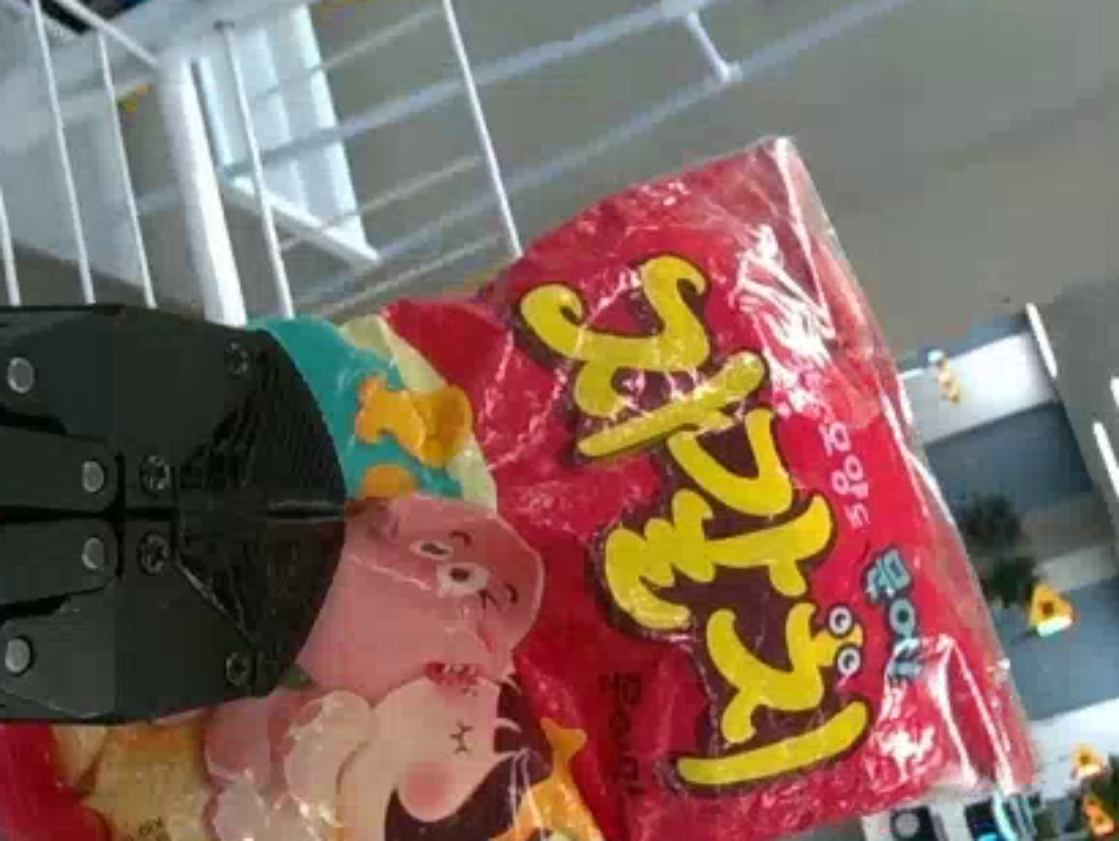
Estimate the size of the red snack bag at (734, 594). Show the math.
Physical size ≈ 14.4 cm
Endpoints: (593, 208), (818, 823)
Size in the image = √((818 − 593)² + (823 − 208)²) = 655 px
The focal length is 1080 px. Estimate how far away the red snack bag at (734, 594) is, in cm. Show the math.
Depth = focal length × physical size ÷ size in the image = 1080 × 14.4 ÷ 655 = 23.7 cm
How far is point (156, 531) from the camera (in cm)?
15.3
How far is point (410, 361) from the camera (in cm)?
21.9
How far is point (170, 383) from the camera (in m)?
0.156
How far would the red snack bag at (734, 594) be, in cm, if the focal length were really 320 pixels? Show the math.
Depth = focal length × physical size ÷ size in the image = 320 × 14.4 ÷ 655 = 7.0 cm
